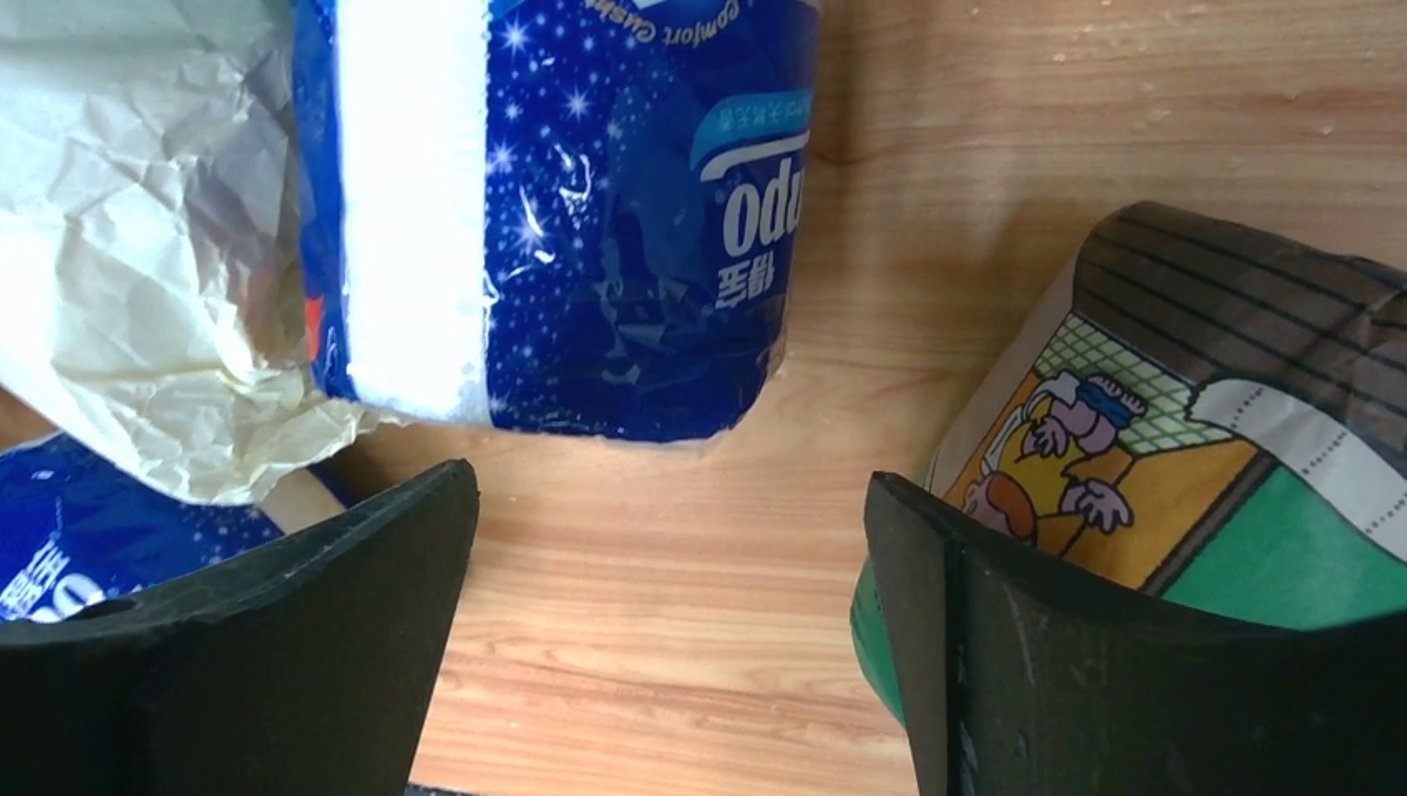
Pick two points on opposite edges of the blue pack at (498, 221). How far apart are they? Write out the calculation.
Physical size ≈ 9.2 cm
Endpoints: (302, 221), (798, 221)
Size in pixels = 798 - 302 = 496 px
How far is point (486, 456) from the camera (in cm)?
25.0
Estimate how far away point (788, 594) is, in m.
0.238
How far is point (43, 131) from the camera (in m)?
0.125
